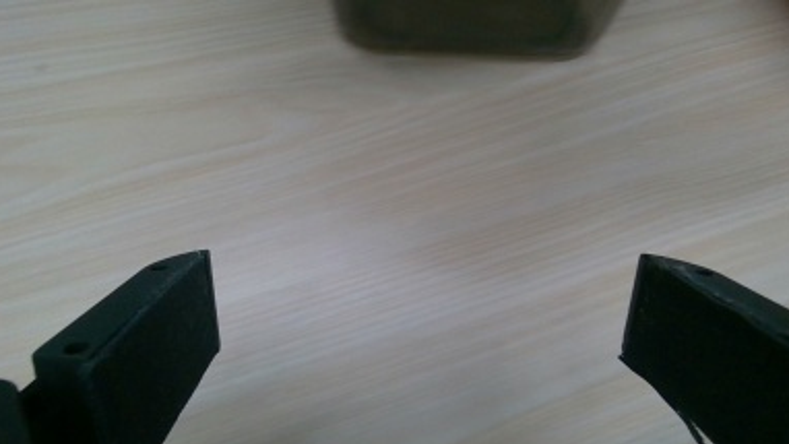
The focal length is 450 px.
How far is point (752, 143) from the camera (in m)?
0.182
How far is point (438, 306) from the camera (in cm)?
14.0
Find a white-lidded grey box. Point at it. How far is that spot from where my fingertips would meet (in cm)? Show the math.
Where the fingertips would meet: pixel (418, 277), depth ≈ 11.4 cm
White-lidded grey box: pixel (474, 27), depth ≈ 21.6 cm
Ahead = object depth - fingertip depth = 21.6 - 11.4 = 10.2 cm
Right of the fingertips ≈ 3.6 cm
Down from the fingertips ≈ -11.4 cm
Total distance = √(ahead² + right² + down²) = √(10.2² + 3.6² + (-11.4)²) = 15.7 cm
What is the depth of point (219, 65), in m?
0.197
